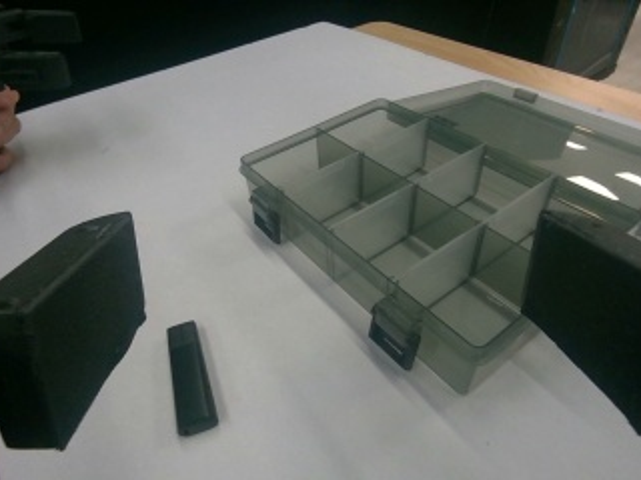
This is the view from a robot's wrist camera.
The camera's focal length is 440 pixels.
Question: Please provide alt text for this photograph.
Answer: An open, translucent compartment box and a small dark stick-shaped object rest on a white tabletop between two dark gripper jaws.

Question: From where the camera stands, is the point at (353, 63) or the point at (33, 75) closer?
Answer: The point at (33, 75).

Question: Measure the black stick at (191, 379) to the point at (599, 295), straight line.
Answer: 0.178 m.

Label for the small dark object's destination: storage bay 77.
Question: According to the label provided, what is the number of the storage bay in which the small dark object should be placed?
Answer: The label states that the small dark object should be placed in storage bay 77.

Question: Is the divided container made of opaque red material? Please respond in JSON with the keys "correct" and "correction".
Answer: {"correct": false, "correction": "The divided container is made of translucent, grey-green material."}

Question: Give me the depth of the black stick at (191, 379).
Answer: 0.206 m.

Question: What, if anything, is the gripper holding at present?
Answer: The gripper is not holding anything, as its jaws are apart with nothing clasped between them.

